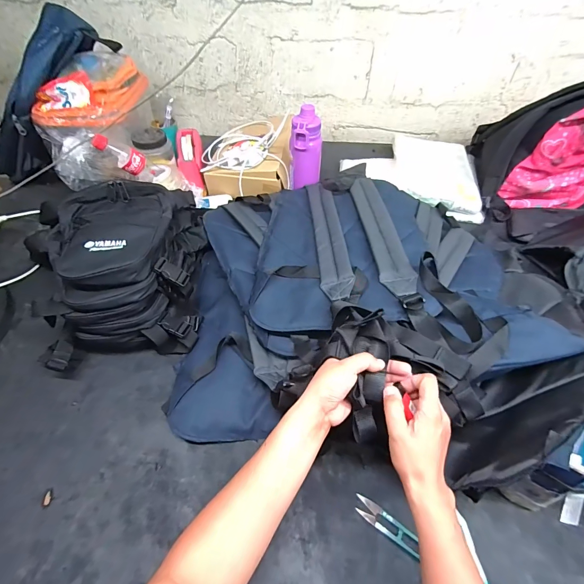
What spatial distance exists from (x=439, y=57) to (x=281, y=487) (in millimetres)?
1144

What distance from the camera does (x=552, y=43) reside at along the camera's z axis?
857 mm

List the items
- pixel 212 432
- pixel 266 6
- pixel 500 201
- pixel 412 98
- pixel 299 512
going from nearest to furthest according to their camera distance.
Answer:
1. pixel 299 512
2. pixel 212 432
3. pixel 500 201
4. pixel 266 6
5. pixel 412 98

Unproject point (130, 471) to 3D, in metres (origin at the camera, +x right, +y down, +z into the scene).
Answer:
(-0.234, 0.259, 0.454)

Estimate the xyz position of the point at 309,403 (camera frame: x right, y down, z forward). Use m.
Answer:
(0.019, 0.124, 0.351)

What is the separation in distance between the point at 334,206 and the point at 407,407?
42.6 cm

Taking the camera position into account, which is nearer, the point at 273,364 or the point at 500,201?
the point at 273,364

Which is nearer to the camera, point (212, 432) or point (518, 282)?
point (212, 432)

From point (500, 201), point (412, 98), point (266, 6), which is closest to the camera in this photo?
point (500, 201)

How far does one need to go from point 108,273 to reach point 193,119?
2.925ft

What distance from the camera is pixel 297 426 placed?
0.342m

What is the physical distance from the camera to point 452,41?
34.75 inches

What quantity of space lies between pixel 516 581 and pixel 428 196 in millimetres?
710

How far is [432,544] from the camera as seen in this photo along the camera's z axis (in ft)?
1.003

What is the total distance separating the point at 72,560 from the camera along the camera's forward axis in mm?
387

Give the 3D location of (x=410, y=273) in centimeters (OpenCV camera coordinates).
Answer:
(19.2, -3.0, 51.1)

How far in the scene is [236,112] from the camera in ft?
3.577

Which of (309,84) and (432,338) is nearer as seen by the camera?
(432,338)

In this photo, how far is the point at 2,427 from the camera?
19.47 inches

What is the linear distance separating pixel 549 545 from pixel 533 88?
3.744ft

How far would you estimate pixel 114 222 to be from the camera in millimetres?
555

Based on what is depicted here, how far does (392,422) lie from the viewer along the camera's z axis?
1.110ft

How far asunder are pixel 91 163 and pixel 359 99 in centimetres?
81.2
